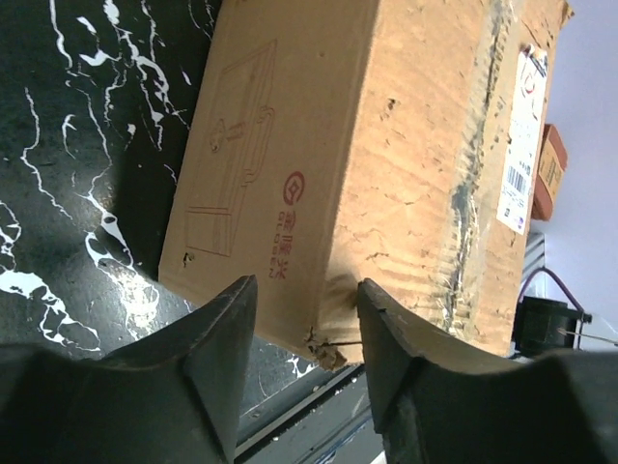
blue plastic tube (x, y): not in frame
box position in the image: (x=367, y=164)
